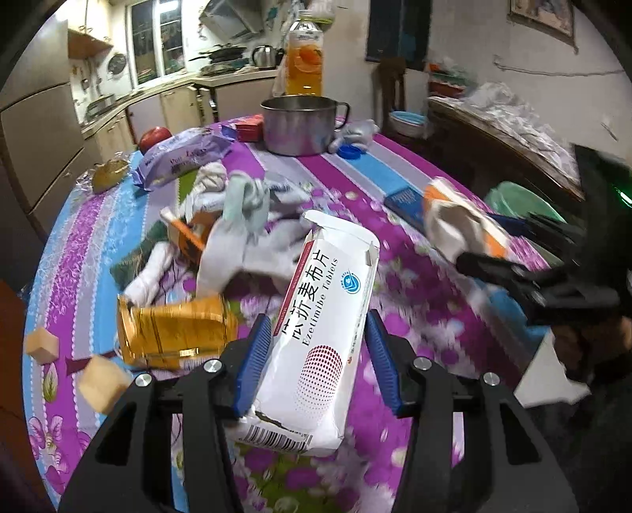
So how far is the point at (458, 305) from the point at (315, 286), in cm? 17cm.
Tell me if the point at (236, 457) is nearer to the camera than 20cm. Yep.
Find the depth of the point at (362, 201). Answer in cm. 31cm.
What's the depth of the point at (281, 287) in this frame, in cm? 20cm.
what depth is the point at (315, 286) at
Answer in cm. 13cm.
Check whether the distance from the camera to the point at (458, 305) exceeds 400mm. Nope.
